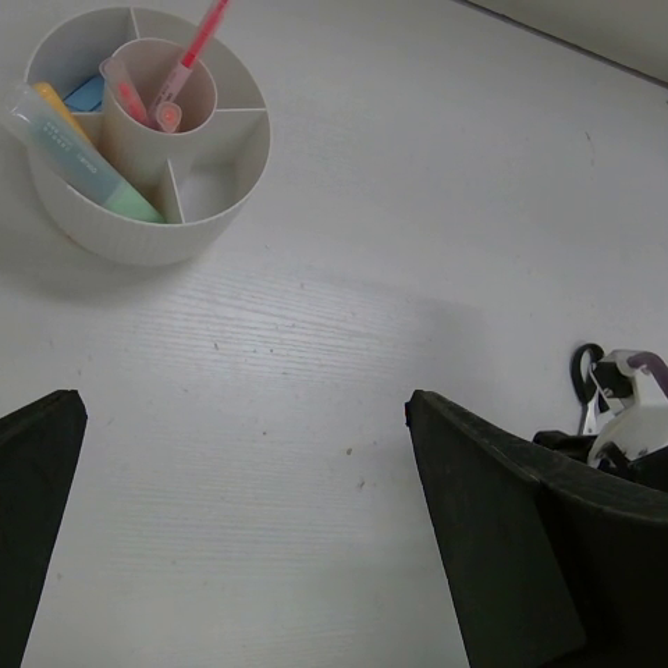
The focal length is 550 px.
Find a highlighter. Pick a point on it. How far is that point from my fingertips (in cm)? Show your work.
Where the fingertips would meet: pixel (245, 401), depth ~ 14.9 cm
Highlighter: pixel (35, 124), depth ~ 26.6 cm
Ahead = object depth - fingertip depth = 26.6 - 14.9 = 11.7 cm
Right of the fingertips ~ -10.8 cm
Down from the fingertips ~ -12.3 cm
Straight-line distance = sqrt(ahead**2 + right**2 + down**2) = sqrt(11.7**2 + (-10.8)**2 + (-12.3)**2) = 20.1 cm
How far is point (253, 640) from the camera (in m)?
0.37
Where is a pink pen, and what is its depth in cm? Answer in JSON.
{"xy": [205, 35], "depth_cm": 29.9}
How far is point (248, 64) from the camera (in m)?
0.47
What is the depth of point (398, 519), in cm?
42.4
